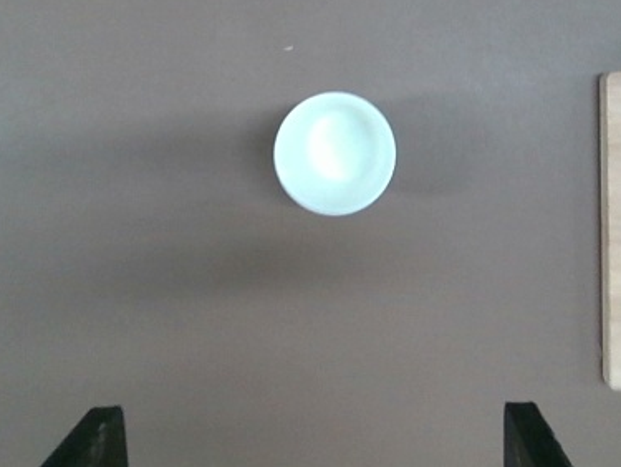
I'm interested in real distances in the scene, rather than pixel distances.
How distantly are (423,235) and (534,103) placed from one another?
5.05 inches

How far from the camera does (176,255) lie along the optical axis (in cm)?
50.7

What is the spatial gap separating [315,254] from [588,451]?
26.5 centimetres

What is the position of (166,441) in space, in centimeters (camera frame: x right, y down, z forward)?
(-11.4, 16.5, 53.6)

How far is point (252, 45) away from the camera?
47.0 cm

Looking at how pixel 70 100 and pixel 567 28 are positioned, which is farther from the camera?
pixel 70 100

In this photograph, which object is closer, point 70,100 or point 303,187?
point 303,187

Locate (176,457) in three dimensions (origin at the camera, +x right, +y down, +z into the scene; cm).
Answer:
(-10.6, 17.9, 53.8)

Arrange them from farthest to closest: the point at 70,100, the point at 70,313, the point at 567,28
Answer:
the point at 70,313 > the point at 70,100 > the point at 567,28

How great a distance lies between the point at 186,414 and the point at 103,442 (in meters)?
0.403

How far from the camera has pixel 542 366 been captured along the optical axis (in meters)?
0.493

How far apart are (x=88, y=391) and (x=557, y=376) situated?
0.370m

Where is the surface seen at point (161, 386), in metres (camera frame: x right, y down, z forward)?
(-0.117, 0.120, 0.528)

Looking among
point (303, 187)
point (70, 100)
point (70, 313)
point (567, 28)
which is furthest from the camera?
point (70, 313)

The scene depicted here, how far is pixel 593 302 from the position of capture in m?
0.479

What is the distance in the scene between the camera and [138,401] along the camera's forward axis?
0.532 meters

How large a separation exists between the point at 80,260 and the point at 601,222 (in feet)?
1.314

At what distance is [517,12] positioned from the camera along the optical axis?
444 millimetres

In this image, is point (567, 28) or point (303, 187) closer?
point (303, 187)

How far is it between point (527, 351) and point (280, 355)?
0.191m

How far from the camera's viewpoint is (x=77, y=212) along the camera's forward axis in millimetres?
508

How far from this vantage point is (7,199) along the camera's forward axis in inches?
20.15

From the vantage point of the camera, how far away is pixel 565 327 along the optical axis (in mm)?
485
